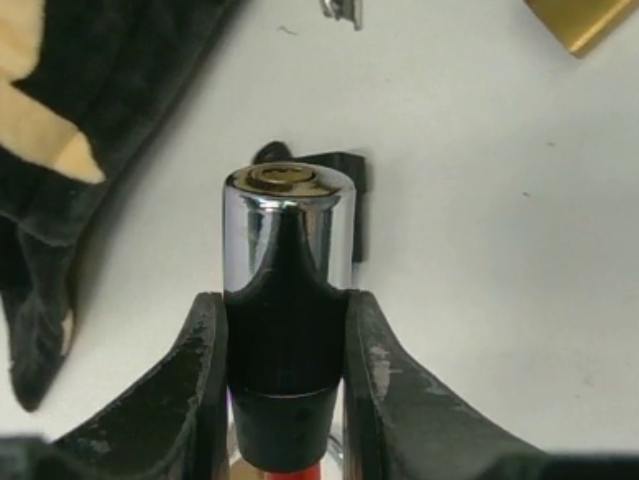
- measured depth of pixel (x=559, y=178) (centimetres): 26.0
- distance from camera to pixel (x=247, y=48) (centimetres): 40.0
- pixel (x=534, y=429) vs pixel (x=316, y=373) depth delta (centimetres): 12.1
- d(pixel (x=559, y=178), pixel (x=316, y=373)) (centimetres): 16.0
